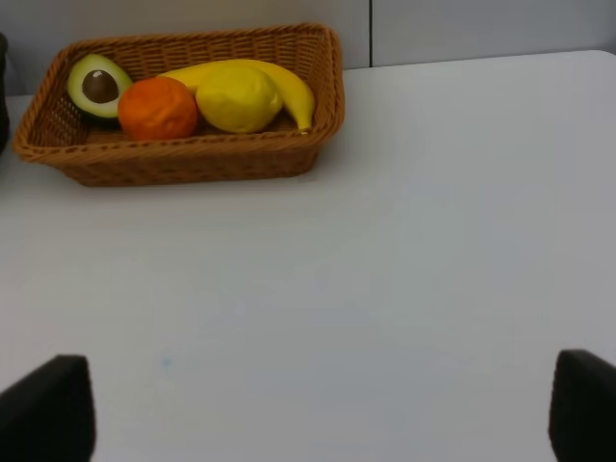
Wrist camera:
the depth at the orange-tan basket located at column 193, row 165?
Looks like 52.6 cm.
